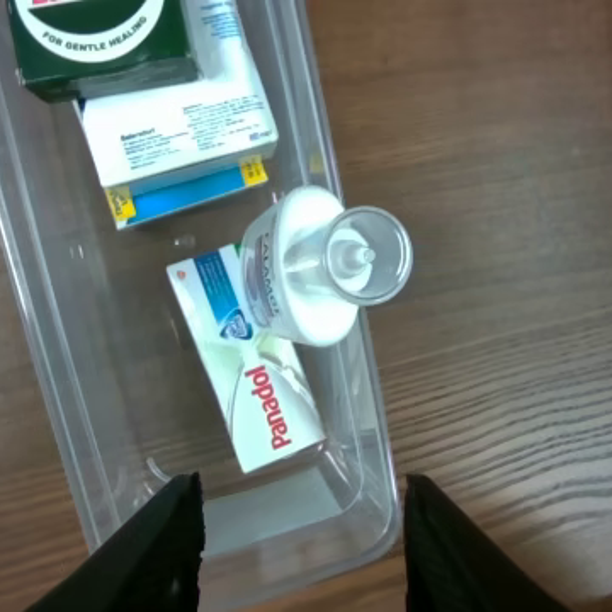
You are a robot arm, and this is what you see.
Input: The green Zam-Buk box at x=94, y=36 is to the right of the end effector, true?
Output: no
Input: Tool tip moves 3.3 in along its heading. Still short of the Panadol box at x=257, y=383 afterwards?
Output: yes
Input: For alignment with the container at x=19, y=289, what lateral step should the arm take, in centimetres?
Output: 11 cm to the left
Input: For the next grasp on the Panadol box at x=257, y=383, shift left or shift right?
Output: left
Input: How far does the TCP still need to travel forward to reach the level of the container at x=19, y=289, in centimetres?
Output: roughly 12 cm
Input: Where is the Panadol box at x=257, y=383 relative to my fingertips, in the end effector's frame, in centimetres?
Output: 3 cm to the left, then 9 cm down, then 18 cm forward
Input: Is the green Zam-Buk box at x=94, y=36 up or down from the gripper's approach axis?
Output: up
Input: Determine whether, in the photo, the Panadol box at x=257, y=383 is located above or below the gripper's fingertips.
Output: above
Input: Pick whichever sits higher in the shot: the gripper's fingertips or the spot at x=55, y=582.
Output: the gripper's fingertips
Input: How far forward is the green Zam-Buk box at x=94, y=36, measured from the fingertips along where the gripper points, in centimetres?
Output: roughly 16 cm
